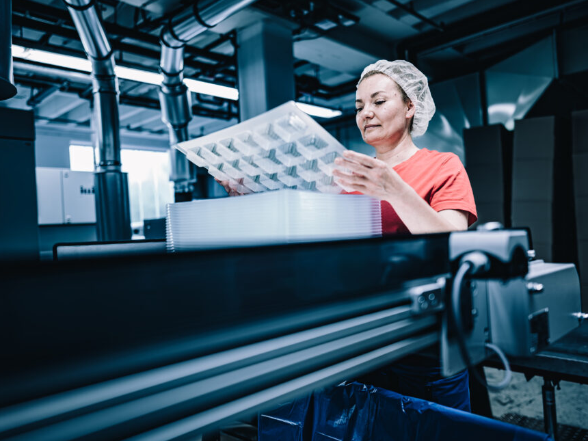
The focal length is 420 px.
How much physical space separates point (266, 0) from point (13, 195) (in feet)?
7.61

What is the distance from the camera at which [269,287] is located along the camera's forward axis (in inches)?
13.7

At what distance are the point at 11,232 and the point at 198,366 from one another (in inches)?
74.6

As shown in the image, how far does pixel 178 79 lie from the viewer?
335 cm

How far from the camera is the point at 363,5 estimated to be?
3.58 metres

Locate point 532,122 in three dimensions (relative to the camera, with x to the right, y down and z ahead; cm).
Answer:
(203, -84, 358)

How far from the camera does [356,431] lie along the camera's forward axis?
127 cm

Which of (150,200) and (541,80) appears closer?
(541,80)

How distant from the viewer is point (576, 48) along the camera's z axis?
12.0ft

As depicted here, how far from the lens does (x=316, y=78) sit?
5.23 meters

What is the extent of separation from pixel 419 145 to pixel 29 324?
5010 millimetres

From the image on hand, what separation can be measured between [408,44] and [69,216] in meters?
3.59

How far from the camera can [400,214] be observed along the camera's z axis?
29.5 inches

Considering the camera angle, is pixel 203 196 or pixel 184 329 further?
pixel 203 196

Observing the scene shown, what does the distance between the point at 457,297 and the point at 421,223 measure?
28 cm

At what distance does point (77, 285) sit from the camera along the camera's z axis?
0.25m

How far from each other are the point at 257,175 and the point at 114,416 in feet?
1.58

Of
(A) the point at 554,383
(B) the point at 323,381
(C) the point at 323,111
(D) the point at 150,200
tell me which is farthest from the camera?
(D) the point at 150,200

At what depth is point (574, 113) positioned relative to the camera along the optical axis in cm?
339

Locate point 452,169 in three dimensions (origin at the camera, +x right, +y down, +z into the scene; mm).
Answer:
(381, -122, 1008)

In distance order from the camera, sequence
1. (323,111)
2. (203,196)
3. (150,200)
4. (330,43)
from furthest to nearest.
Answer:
(150,200) > (203,196) > (323,111) > (330,43)

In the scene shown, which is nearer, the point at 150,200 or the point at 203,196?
the point at 203,196

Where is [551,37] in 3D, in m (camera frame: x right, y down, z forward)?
(2.33, -1.65, 3.78)
